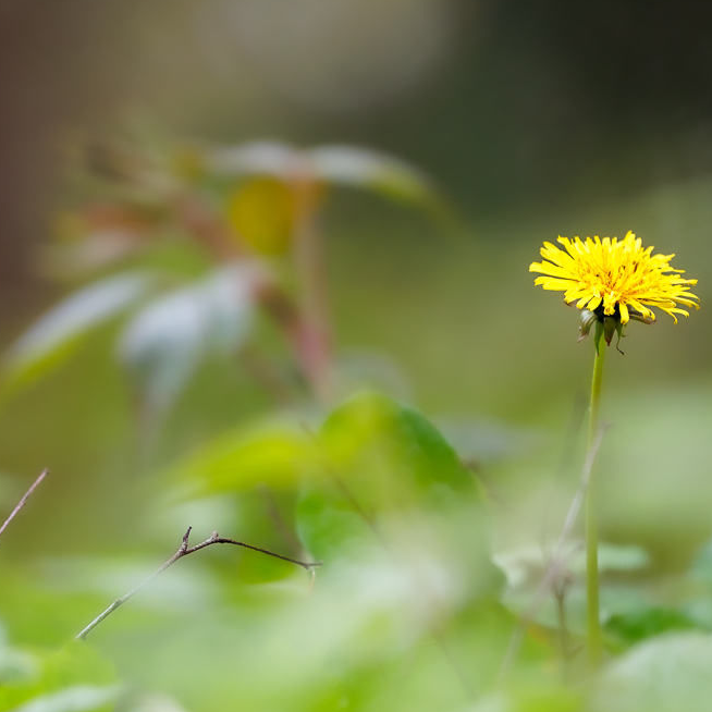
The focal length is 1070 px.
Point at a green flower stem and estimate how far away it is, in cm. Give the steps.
Location: (592, 515)
Edges: (592, 673), (598, 323)
Size in the image = √((598 − 592)² + (673 − 323)²) = 350 px
Actual size ≈ 7.5 cm
Depth = focal length × actual size / size in the image = 1070 × 7.5 / 350 = 22.9 cm
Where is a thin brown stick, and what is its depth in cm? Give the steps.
Location: (180, 555)
Edges: (74, 638), (320, 564)
Size in the image = √((320 − 74)² + (638 − 564)²) = 257 px
Actual size ≈ 5.9 cm
Depth = focal length × actual size / size in the image = 1070 × 5.9 / 257 = 24.6 cm
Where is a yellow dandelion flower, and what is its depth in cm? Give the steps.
Location: (615, 278)
Edges: (534, 262), (696, 297)
Size in the image = √((696 − 534)² + (297 − 262)²) = 166 px
Actual size ≈ 3.7 cm
Depth = focal length × actual size / size in the image = 1070 × 3.7 / 166 = 23.8 cm
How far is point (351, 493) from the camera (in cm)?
24.6
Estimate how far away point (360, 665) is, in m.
0.213
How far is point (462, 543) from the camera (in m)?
0.237
